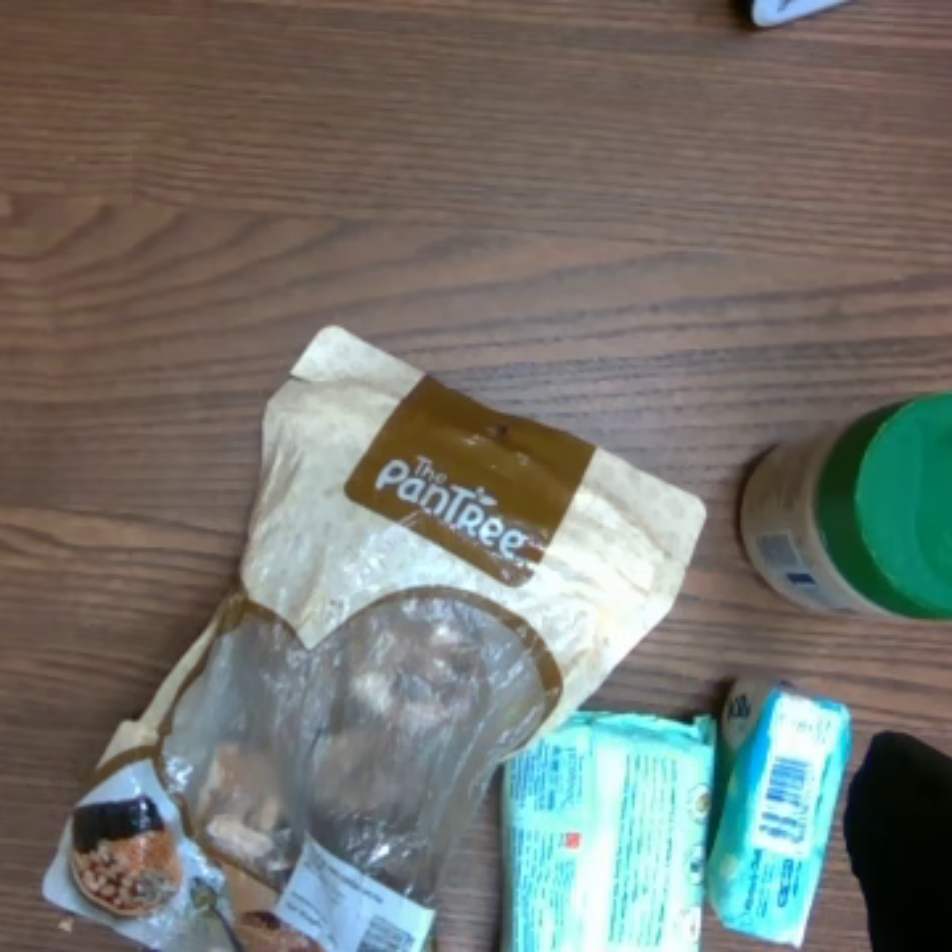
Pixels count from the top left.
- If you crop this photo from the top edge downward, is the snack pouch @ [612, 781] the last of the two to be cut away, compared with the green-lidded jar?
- Yes.
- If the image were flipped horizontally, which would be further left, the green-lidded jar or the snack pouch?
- The green-lidded jar.
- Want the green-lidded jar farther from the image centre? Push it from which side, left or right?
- Left.
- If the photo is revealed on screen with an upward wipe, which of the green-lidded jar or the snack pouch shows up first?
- The snack pouch.
